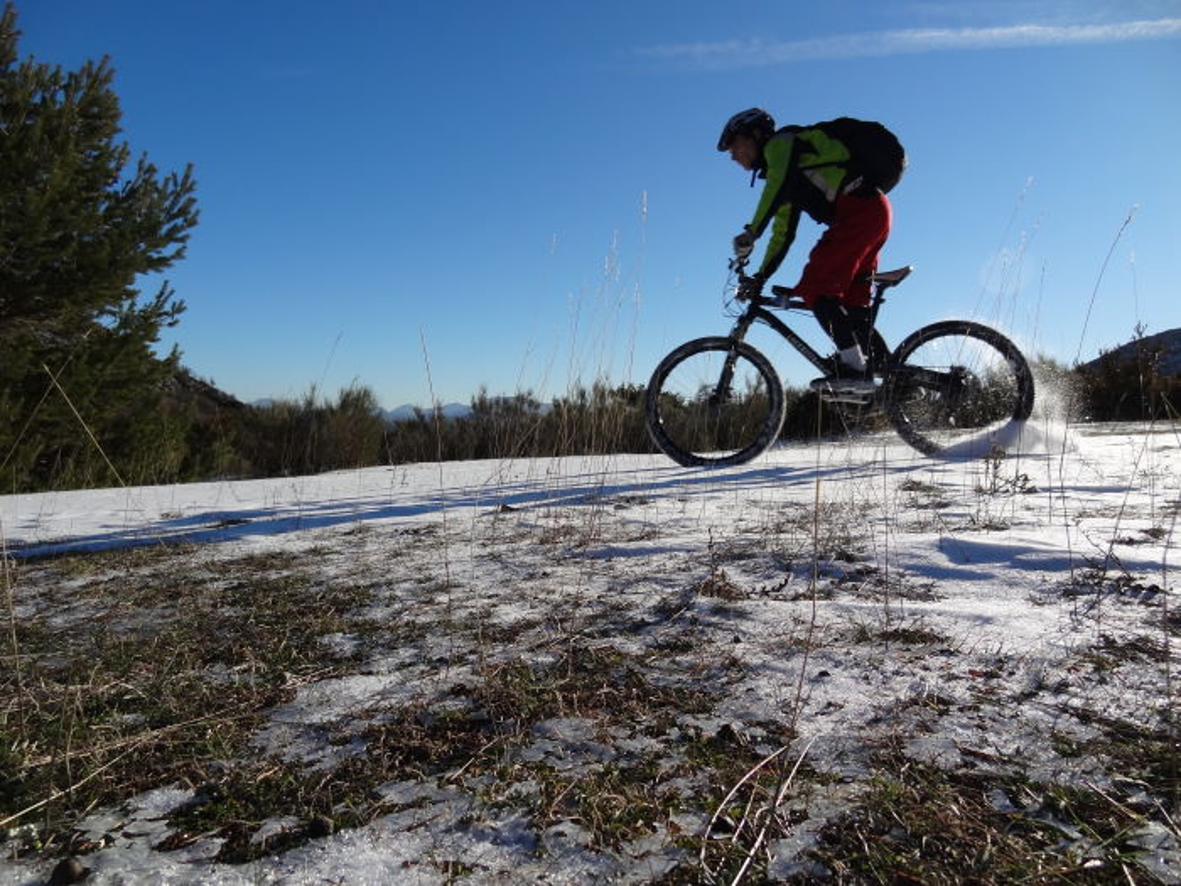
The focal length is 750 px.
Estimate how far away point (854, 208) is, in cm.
337.3
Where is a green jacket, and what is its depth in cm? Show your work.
Position in the image: (797, 188)
Opposite edges: (760, 274), (820, 130)
Size in the image = √((820 - 760)² + (274 - 130)²) = 156 px
True size ≈ 70.0 cm
Distance = focal length × true size / size in the image = 750 × 70.0 / 156 = 336.5 cm
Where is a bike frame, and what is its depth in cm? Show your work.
Position in the image: (792, 334)
Opposite edges: (734, 323), (876, 323)
Size in the image = 876 - 734 = 142 px
True size ≈ 72.1 cm
Distance = focal length × true size / size in the image = 750 × 72.1 / 142 = 380.8 cm
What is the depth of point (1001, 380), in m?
3.63
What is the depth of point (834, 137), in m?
3.31
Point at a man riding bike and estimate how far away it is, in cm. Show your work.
Position in the image: (835, 253)
Opposite edges: (761, 108), (873, 385)
Size in the image = √((873 - 761)² + (385 - 108)²) = 299 px
True size ≈ 137.1 cm
Distance = focal length × true size / size in the image = 750 × 137.1 / 299 = 343.9 cm
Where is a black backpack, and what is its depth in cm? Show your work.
Position in the image: (866, 151)
Opposite edges: (792, 127), (901, 174)
Size in the image = √((901 - 792)² + (174 - 127)²) = 119 px
True size ≈ 52.1 cm
Distance = focal length × true size / size in the image = 750 × 52.1 / 119 = 328.4 cm
